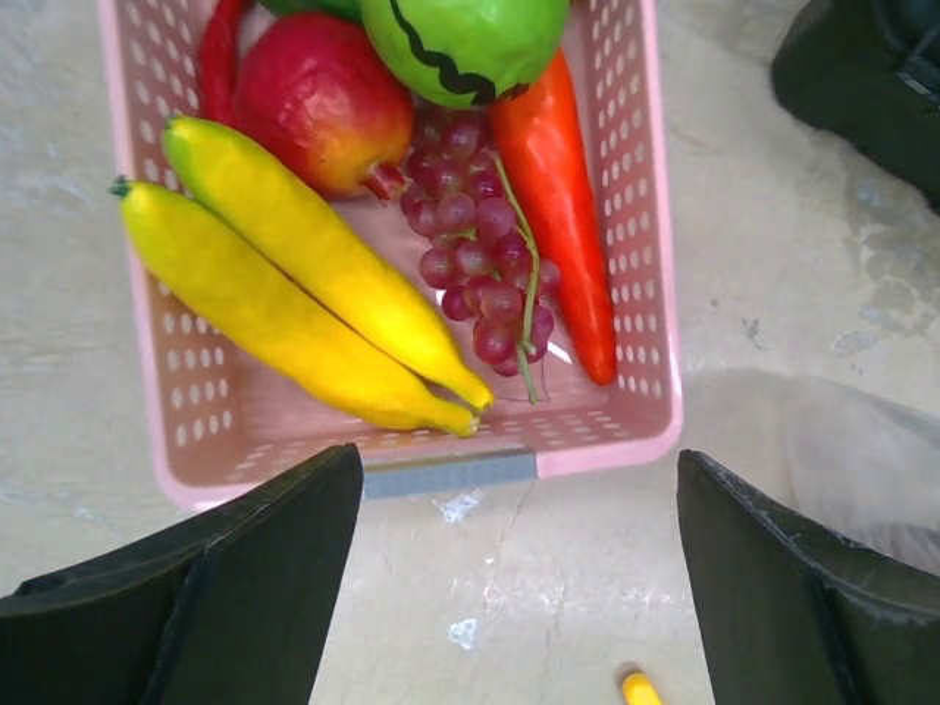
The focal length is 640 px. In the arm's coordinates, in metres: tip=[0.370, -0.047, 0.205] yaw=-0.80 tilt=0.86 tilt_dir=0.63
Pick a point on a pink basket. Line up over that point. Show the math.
Pink basket: pixel (240, 425)
Where the gripper would land: (479, 410)
Offset right in the picture ≈ -0.114 m
Offset up in the picture ≈ -0.009 m
Picture right, in the arm's axes = (cos(yaw), sin(yaw)) = (cos(-0.80), sin(-0.80)) = (0.697, -0.717)
Picture up, in the arm's axes = (-sin(yaw), cos(yaw)) = (0.717, 0.697)
Move = offset right × picture right + offset up × picture up = -0.114 × (0.697, -0.717) + (-0.009) × (0.717, 0.697) = (-0.086, 0.075) m
New position = tip + move = (0.370, -0.047) + (-0.086, 0.075) = (0.284, 0.028) m
Length of the move = √((-0.086)² + 0.075²) = 0.114 m
Lined up before the move (within 0.02 m)? 0.114 ≥ 0.02, so no
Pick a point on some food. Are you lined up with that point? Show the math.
Food: pixel (196, 256)
Where the gripper would land: (479, 410)
Offset right in the picture ≈ -0.104 m
Offset up in the picture ≈ 0.059 m
Picture right, in the arm's axes = (cos(yaw), sin(yaw)) = (cos(-0.80), sin(-0.80)) = (0.697, -0.717)
Picture up, in the arm's axes = (-sin(yaw), cos(yaw)) = (0.717, 0.697)
Move = offset right × picture right + offset up × picture up = -0.104 × (0.697, -0.717) + 0.059 × (0.717, 0.697) = (-0.030, 0.116) m
New position = tip + move = (0.370, -0.047) + (-0.030, 0.116) = (0.340, 0.069) m
Length of the move = √((-0.030)² + 0.116²) = 0.120 m
Lined up (within 0.02 m)? 0.120 ≥ 0.02, so no
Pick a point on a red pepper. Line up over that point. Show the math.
Red pepper: pixel (533, 121)
Where the gripper would land: (479, 410)
Offset right in the picture ≈ 0.025 m
Offset up in the picture ≈ 0.135 m
Picture right, in the arm's axes = (cos(yaw), sin(yaw)) = (cos(-0.80), sin(-0.80)) = (0.697, -0.717)
Picture up, in the arm's axes = (-sin(yaw), cos(yaw)) = (0.717, 0.697)
Move = offset right × picture right + offset up × picture up = 0.025 × (0.697, -0.717) + 0.135 × (0.717, 0.697) = (0.114, 0.076) m
New position = tip + move = (0.370, -0.047) + (0.114, 0.076) = (0.484, 0.029) m
Length of the move = √(0.114² + 0.076²) = 0.137 m
Lined up before the move (within 0.02 m)? 0.137 ≥ 0.02, so no
